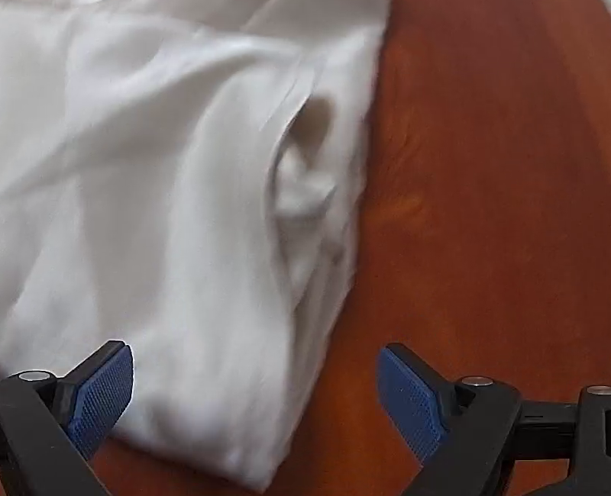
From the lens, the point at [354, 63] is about 306 mm away.
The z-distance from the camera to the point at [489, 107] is 336 mm.
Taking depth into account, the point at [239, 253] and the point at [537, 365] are 154 mm apart.
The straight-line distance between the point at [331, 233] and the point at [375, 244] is 27 mm.
